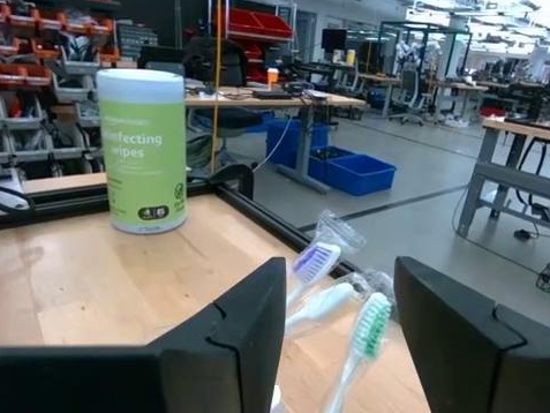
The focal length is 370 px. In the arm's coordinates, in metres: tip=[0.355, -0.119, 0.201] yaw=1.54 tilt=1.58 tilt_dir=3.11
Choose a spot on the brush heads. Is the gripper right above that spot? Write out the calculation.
Brush heads: pixel (331, 291)
Where the gripper would land: below the picture
Gap right in the picture ≈ 0.009 m
Gap up in the picture ≈ 0.081 m
Picture right, in the arm's axes = (cos(yaw), sin(yaw)) = (cos(1.54), sin(1.54)) = (0.031, 1.000)
Picture up, in the arm's axes = (-sin(yaw), cos(yaw)) = (-1.000, 0.031)
Move = gap right × picture right + gap up × picture up = 0.009 × (0.031, 1.000) + 0.081 × (-1.000, 0.031) = (-0.081, 0.012) m
Target = tip + move = (0.355, -0.119) + (-0.081, 0.012) = (0.274, -0.107) m
Distance to move = √((-0.081)² + 0.012²) = 0.082 m
Lined up (within 0.02 m)? 0.082 ≥ 0.02, so no
